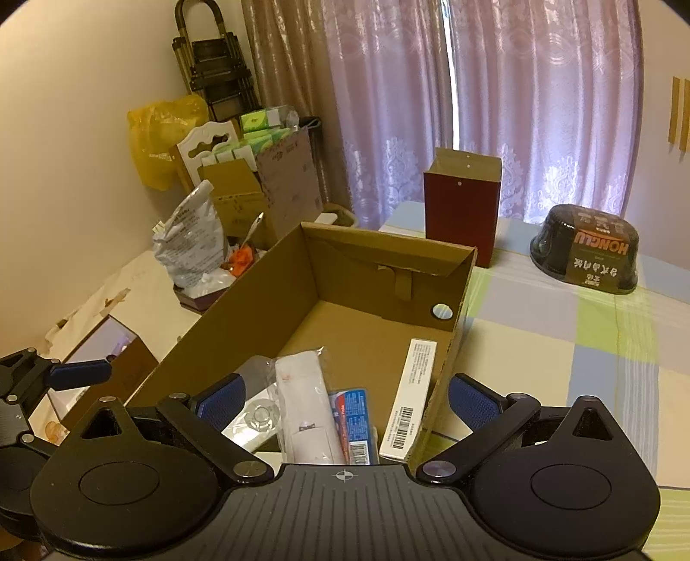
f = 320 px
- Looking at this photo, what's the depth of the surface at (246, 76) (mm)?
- 1477 millimeters.
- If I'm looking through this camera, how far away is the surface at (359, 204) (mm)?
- 1730 millimeters.
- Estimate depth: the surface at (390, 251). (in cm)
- 34.4 centimeters.
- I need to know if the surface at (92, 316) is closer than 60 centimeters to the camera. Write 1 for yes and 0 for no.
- 0
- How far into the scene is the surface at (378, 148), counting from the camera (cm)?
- 144.1 centimeters.
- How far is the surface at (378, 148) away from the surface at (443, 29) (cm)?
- 67.7 centimeters.
